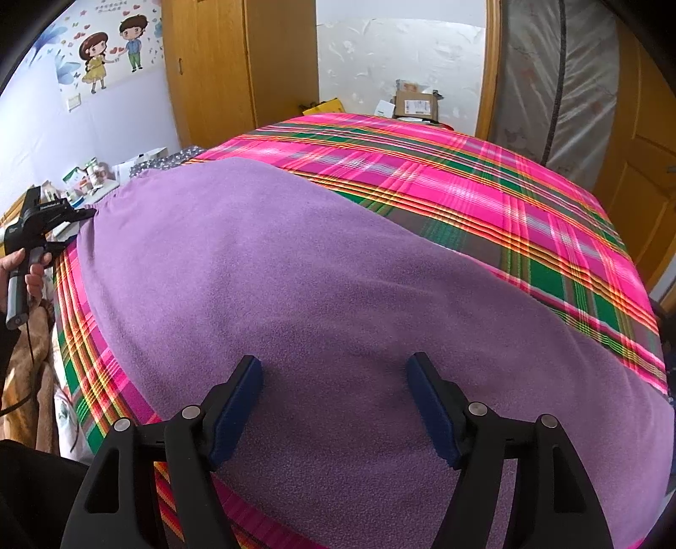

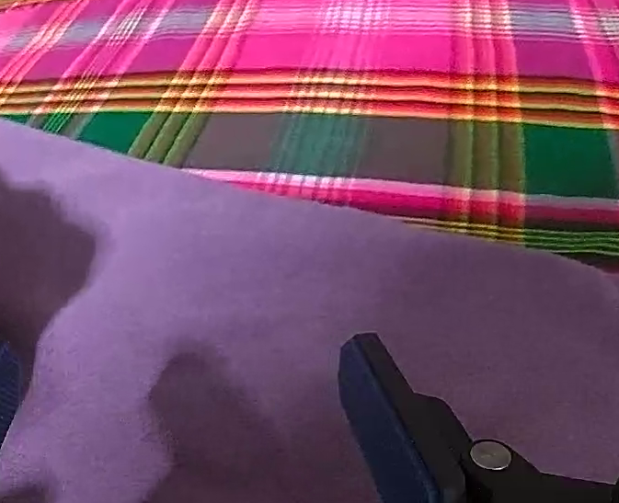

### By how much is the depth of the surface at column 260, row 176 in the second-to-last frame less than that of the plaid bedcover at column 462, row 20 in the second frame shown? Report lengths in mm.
41 millimeters

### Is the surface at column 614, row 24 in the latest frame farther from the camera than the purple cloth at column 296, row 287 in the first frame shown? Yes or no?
yes

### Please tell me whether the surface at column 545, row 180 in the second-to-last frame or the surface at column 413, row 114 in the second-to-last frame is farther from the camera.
the surface at column 413, row 114 in the second-to-last frame

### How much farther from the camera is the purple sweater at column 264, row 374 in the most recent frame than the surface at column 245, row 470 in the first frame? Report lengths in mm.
68 millimeters

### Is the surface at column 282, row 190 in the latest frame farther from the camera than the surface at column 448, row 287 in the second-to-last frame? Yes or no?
yes

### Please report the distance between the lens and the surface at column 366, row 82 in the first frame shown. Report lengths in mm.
1109 millimeters

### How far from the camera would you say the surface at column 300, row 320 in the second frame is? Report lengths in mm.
161 millimeters

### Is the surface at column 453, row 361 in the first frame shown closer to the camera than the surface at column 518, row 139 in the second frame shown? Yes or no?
yes

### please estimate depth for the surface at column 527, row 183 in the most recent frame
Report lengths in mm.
195 millimeters

